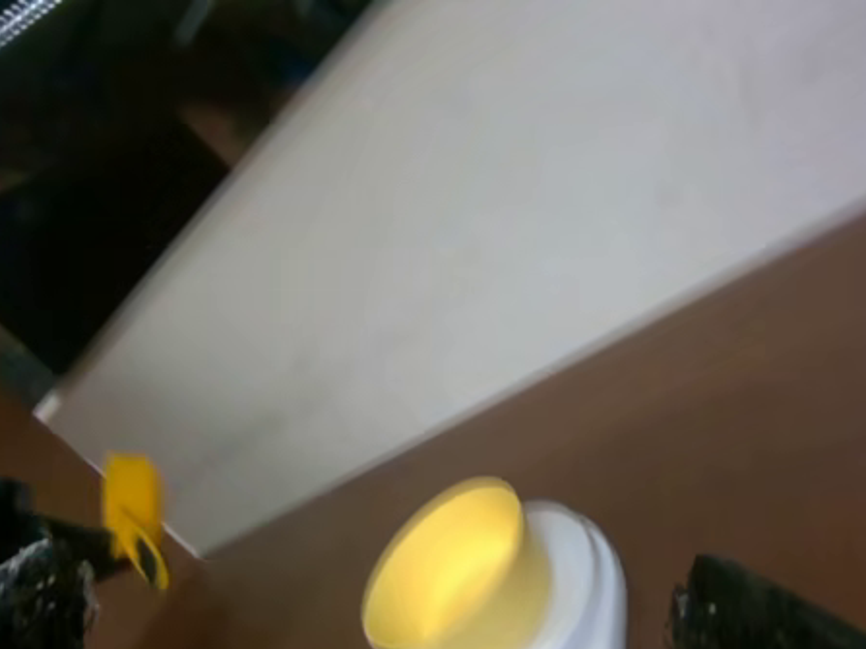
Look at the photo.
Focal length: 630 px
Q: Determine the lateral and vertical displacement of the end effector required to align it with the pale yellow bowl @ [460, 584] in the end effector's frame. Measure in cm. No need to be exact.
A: 5 cm right / 24 cm down
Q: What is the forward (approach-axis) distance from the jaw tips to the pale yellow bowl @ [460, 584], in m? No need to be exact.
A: 0.24 m
